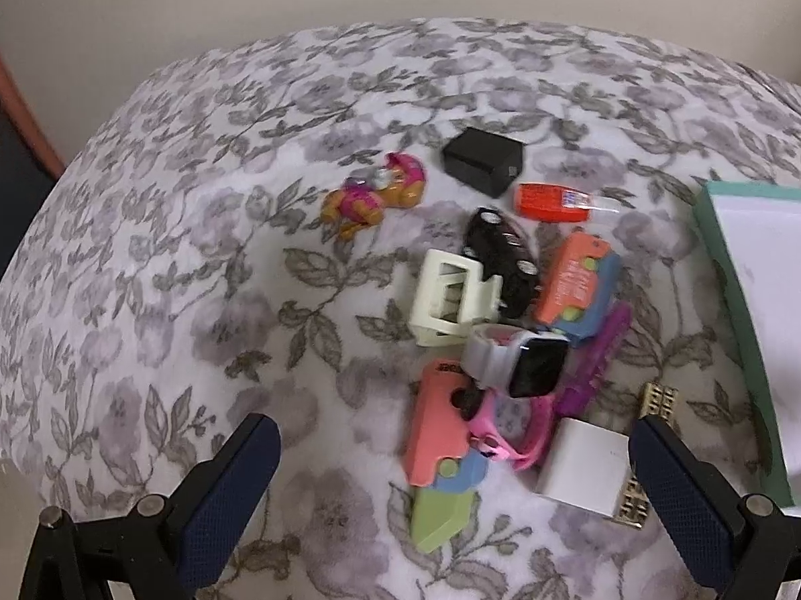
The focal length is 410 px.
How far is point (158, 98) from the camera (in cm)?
49.1
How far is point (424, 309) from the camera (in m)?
0.230
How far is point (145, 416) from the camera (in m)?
0.237
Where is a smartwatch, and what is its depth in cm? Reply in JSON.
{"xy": [532, 366], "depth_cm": 19.1}
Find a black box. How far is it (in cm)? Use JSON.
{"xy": [485, 159], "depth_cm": 28.2}
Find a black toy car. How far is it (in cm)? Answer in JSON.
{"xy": [502, 261], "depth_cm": 24.2}
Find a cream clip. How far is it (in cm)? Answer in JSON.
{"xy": [448, 298], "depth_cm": 23.8}
